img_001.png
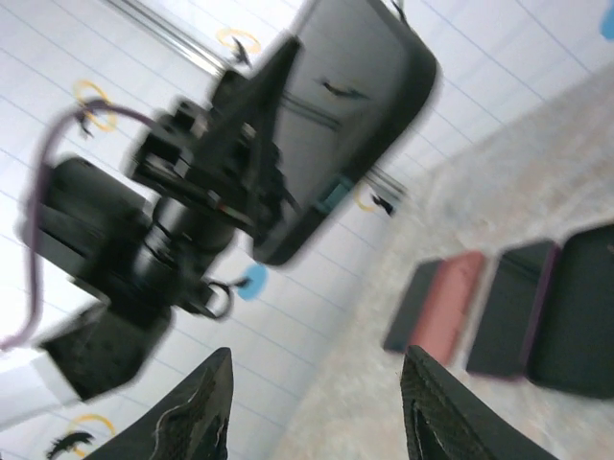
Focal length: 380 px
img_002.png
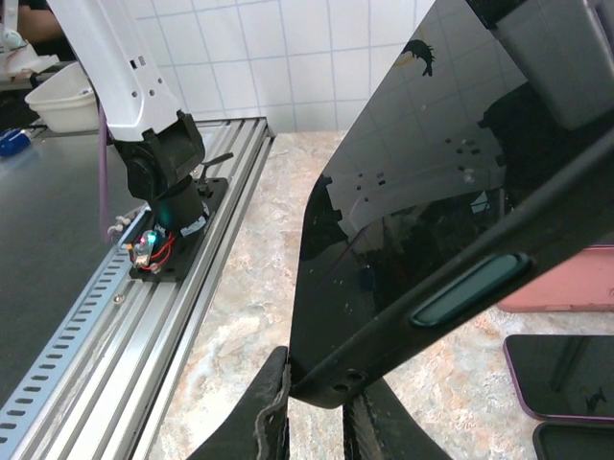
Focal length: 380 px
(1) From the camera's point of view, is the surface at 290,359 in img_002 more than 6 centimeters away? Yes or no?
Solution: yes
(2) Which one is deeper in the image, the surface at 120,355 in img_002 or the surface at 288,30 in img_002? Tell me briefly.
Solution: The surface at 288,30 in img_002 is further.
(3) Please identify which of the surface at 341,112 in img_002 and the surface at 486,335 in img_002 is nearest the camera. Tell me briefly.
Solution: Looks like the surface at 486,335 in img_002.
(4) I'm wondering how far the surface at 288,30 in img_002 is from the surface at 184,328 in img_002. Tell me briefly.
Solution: I'd say 50.2 centimeters.
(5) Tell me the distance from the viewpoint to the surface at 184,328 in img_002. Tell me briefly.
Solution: The surface at 184,328 in img_002 sits about 38.1 centimeters away.
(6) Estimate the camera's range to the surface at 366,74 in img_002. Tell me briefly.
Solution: 65.1 centimeters, roughly.
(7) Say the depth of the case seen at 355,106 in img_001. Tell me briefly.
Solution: Close to 9.8 centimeters.
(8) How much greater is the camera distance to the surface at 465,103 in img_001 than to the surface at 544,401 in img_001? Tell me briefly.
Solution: 34.7 centimeters more distance.
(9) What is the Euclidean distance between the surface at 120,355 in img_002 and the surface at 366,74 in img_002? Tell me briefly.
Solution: approx 56.4 centimeters
